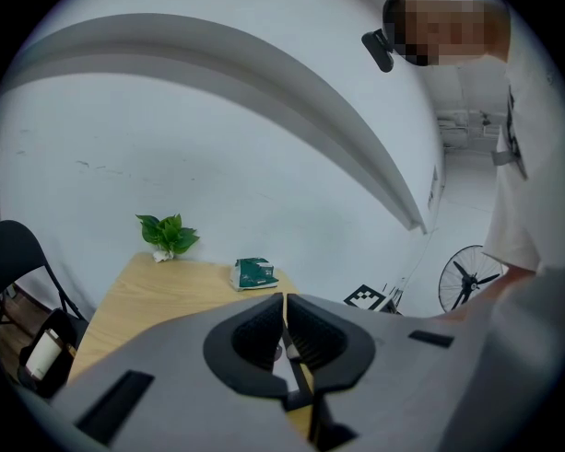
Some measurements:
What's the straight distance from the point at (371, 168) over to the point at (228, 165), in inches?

About 32.6 in.

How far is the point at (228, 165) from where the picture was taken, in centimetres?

Its depth is about 44.6 cm.

